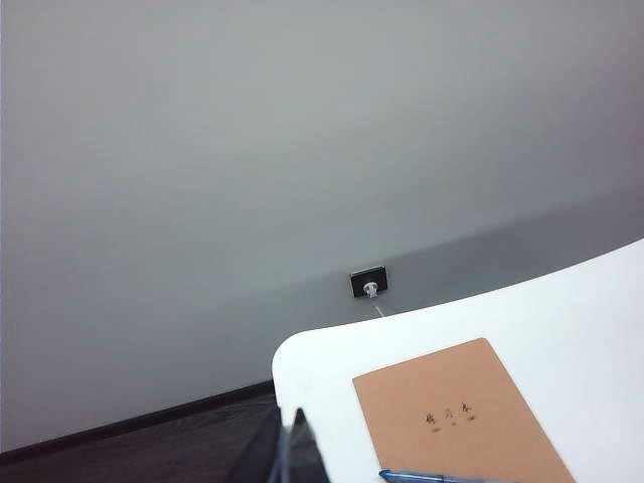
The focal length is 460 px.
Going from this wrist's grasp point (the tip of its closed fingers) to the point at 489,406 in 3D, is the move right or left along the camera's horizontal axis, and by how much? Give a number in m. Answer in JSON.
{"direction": "right", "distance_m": 0.192}

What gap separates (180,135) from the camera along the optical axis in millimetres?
775

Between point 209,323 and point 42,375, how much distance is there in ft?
1.39

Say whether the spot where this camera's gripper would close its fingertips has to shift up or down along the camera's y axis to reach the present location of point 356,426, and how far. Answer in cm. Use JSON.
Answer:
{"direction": "down", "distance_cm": 17.9}

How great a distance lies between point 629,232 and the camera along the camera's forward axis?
3.857 ft

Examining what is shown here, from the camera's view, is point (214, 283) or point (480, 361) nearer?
point (480, 361)

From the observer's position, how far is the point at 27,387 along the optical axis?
1130mm

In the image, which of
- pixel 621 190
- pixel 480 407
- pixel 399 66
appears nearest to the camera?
pixel 480 407

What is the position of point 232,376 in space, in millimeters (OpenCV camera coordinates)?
(-271, 372, 1270)

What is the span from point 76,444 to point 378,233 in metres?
1.09

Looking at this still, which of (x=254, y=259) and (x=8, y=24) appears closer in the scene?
(x=8, y=24)

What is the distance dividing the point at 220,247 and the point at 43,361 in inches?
21.03

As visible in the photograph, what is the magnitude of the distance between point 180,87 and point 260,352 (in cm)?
73.3

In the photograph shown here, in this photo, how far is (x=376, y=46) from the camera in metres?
0.74

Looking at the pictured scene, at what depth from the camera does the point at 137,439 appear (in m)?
1.33

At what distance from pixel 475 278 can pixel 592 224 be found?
1.006ft

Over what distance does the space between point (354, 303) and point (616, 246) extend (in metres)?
0.70

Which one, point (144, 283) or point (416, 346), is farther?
point (144, 283)

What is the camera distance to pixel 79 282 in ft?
3.08

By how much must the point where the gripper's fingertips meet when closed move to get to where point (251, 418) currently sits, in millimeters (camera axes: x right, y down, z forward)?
(-220, 469, 1228)

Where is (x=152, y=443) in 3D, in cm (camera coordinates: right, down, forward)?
(-51.1, 57.6, 131.7)

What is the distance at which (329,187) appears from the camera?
0.91m

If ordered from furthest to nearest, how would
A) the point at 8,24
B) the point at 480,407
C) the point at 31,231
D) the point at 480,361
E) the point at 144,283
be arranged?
1. the point at 144,283
2. the point at 31,231
3. the point at 8,24
4. the point at 480,361
5. the point at 480,407

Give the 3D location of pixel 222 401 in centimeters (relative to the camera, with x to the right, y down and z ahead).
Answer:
(-31.5, 46.7, 134.2)

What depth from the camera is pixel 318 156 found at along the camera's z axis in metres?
0.85

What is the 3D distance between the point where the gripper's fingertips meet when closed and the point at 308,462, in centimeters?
1.2

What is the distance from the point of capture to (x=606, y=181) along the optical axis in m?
1.05
